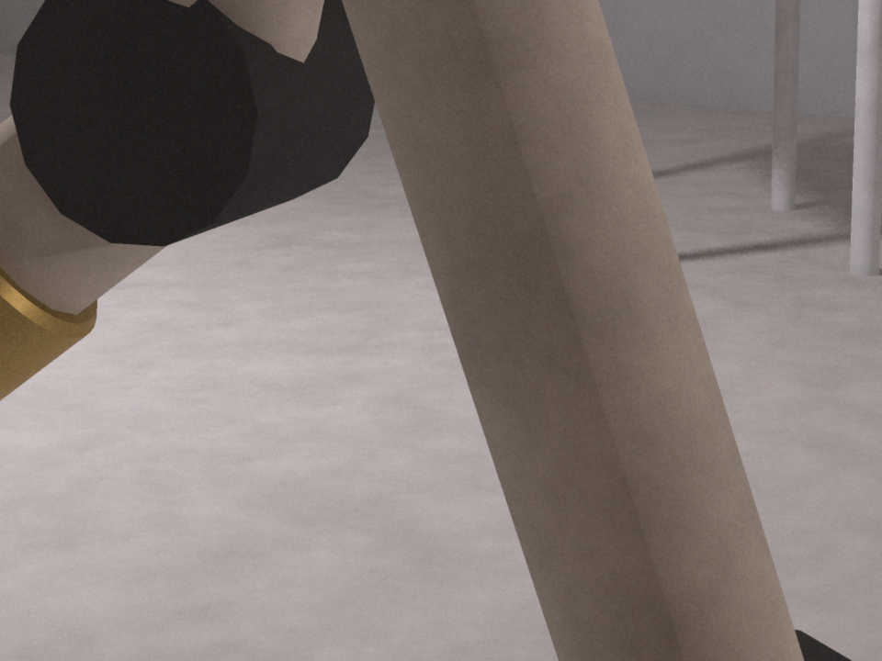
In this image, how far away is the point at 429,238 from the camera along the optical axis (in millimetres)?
417

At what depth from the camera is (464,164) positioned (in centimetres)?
40.1

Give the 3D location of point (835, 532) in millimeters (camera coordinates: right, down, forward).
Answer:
(228, 117, 1039)

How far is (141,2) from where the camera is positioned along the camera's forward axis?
1.540ft

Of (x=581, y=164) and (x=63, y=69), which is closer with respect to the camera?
(x=581, y=164)

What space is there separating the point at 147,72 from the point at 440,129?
10.8 centimetres

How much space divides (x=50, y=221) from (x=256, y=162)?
67 millimetres

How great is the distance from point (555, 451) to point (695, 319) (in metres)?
0.047

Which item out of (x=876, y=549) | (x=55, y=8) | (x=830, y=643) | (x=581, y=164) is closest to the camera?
(x=581, y=164)

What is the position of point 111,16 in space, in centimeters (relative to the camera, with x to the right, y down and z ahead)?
(-8.7, -8.3, 47.3)

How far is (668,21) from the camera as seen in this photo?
3.196 m

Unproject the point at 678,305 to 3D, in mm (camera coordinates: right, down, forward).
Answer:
(55, -6, 415)

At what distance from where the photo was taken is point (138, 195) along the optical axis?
1.583 feet

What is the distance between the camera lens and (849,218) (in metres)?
2.045

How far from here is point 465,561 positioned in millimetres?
1006

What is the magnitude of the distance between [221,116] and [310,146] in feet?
0.134

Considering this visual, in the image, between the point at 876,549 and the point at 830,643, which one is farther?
the point at 876,549

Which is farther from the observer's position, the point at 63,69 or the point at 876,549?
the point at 876,549

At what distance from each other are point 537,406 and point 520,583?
57.7 cm

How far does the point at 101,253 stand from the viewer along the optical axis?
0.507 metres

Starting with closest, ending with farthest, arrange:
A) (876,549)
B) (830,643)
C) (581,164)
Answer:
(581,164), (830,643), (876,549)

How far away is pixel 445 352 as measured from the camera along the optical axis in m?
1.476
